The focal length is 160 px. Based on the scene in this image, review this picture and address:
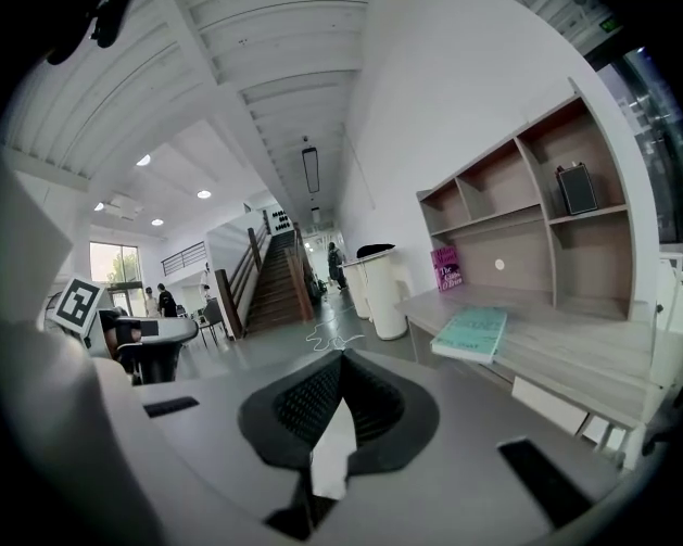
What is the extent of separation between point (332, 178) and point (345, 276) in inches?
93.27

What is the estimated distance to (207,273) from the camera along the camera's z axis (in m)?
3.225

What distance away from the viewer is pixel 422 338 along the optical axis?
0.858 metres

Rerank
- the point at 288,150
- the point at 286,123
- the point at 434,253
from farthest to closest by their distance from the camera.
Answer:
the point at 288,150 → the point at 286,123 → the point at 434,253

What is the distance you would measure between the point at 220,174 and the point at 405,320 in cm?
450.3

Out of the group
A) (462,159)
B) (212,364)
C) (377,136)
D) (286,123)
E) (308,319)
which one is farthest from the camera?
(308,319)

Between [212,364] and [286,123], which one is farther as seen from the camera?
[212,364]

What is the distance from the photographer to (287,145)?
1.918 m

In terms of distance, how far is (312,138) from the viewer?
1930 millimetres

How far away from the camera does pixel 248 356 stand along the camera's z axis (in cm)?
177.9

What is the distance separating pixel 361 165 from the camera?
1.833 metres

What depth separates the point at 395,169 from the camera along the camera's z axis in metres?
1.178

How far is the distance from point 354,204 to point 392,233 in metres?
1.269

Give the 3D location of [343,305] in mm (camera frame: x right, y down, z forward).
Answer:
(40, 596, 2962)

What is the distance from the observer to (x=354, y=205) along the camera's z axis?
264.7cm

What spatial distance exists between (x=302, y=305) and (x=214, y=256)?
1.950m

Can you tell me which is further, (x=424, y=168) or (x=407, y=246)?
(x=407, y=246)

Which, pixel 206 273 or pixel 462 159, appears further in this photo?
pixel 206 273

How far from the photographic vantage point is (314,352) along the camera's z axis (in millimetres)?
1524

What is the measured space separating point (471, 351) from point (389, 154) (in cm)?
146.1

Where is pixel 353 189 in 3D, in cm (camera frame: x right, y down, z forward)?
(18.8, -133.5, 244.8)

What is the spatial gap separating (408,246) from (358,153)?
53.31 inches

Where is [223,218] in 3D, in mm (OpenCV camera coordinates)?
(-3587, -1640, 4233)
